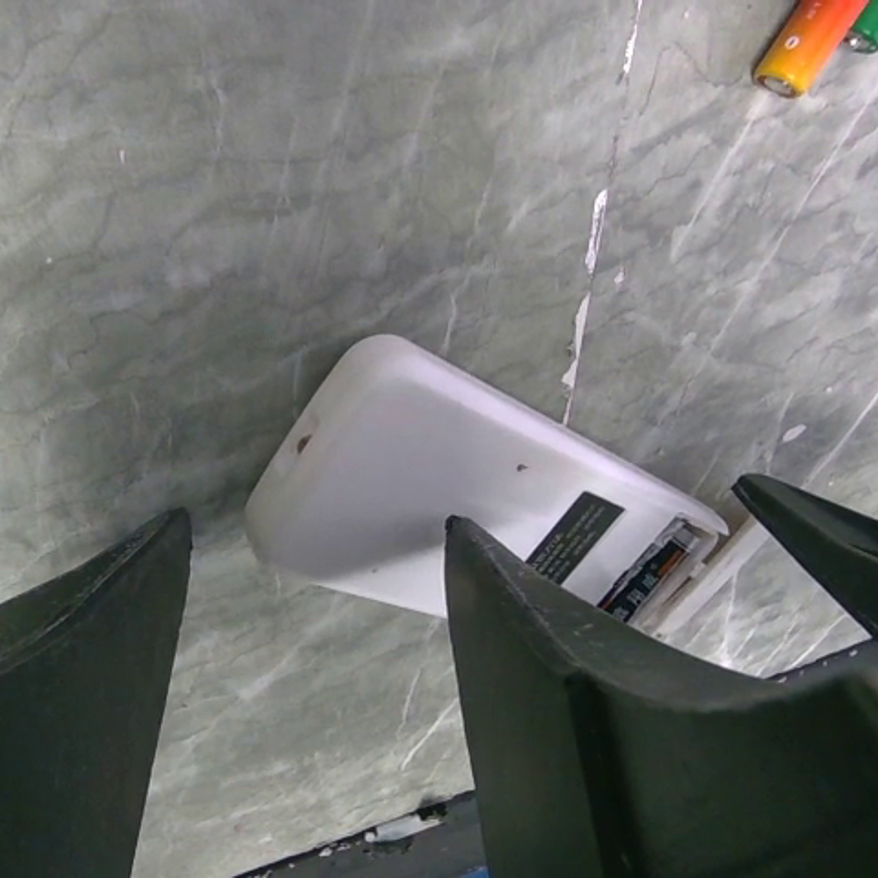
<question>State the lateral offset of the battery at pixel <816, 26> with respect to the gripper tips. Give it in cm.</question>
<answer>9.3 to the right</answer>
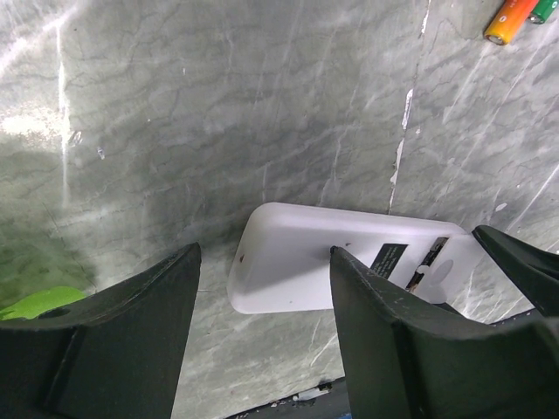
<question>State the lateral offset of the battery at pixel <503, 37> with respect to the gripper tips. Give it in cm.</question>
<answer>9.5 to the right</answer>
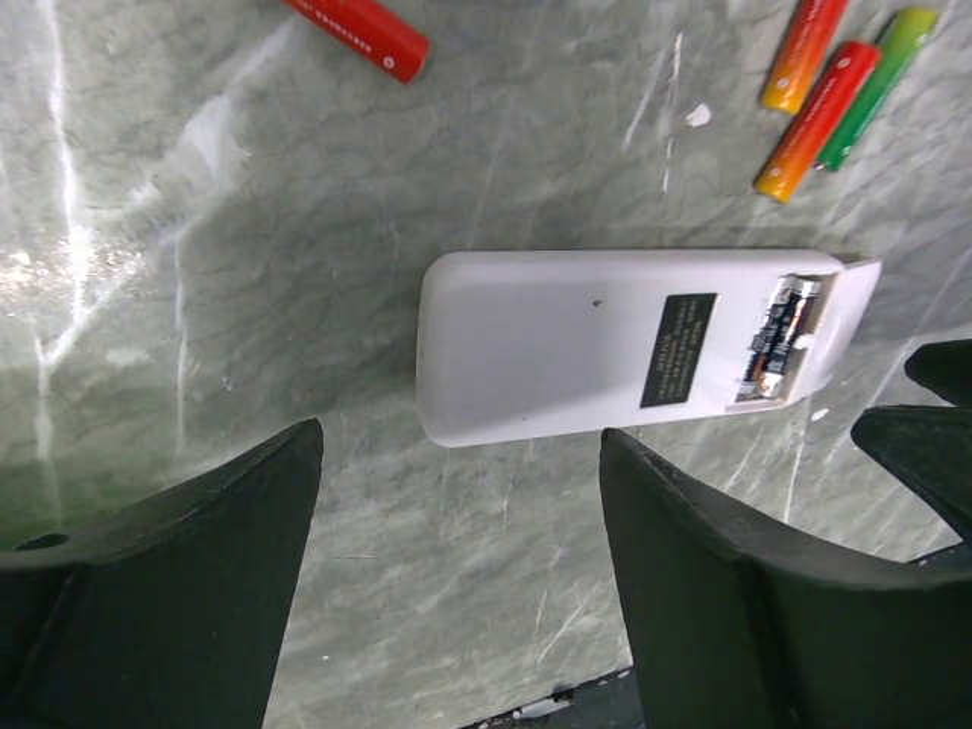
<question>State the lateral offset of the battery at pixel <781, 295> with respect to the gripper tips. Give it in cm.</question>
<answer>9.5 to the right</answer>
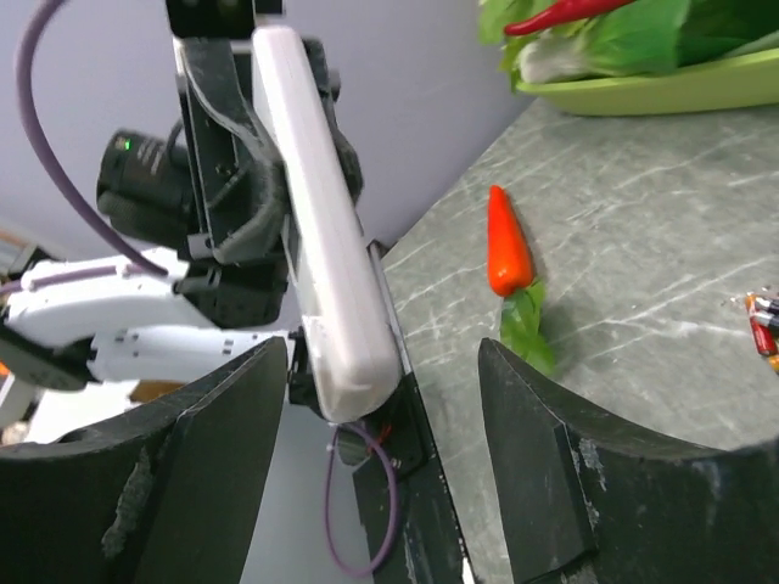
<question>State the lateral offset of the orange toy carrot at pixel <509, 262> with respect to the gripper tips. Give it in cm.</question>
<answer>11.8 to the right</answer>
